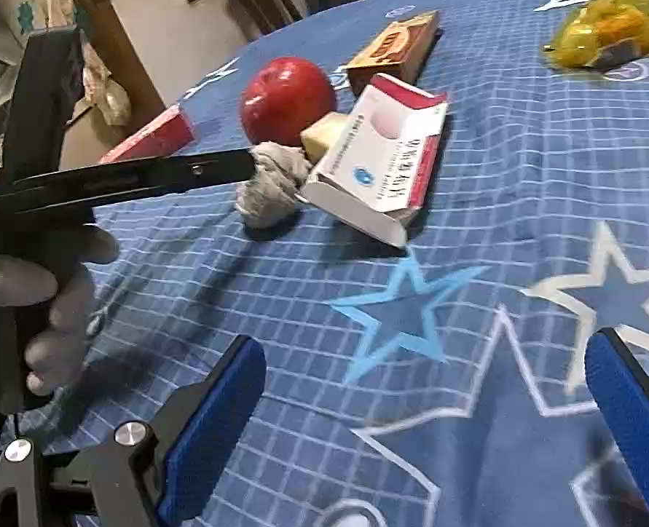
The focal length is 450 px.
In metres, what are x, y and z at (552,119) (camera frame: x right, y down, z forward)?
(0.132, -0.085, 0.227)

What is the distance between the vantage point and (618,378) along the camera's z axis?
0.270 ft

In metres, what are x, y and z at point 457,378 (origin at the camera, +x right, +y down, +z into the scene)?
(0.046, 0.042, 0.149)

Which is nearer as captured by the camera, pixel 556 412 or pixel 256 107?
pixel 556 412

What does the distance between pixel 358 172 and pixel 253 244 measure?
0.08 m

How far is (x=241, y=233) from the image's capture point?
288 mm

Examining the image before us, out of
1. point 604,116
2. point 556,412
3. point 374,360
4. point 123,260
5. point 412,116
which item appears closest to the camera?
point 556,412

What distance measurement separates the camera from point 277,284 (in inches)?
9.23

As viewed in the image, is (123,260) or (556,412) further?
(123,260)

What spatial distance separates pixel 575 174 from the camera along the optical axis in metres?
0.19

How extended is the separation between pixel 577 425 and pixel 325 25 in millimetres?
685

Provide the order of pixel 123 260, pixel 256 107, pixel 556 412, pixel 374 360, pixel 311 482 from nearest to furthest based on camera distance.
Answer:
pixel 556 412
pixel 311 482
pixel 374 360
pixel 256 107
pixel 123 260

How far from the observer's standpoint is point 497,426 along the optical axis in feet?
0.43

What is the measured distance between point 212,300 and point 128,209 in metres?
0.24

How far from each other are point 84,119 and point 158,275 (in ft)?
5.28

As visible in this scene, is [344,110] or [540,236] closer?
[540,236]

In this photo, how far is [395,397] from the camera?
157 millimetres

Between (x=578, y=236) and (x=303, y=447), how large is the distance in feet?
0.46

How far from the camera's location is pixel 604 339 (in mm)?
92

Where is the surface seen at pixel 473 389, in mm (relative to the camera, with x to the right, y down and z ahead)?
(49, 44, 144)

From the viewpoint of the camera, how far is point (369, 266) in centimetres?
21.1

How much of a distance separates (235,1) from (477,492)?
2.19 metres

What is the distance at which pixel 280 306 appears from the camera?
220 millimetres
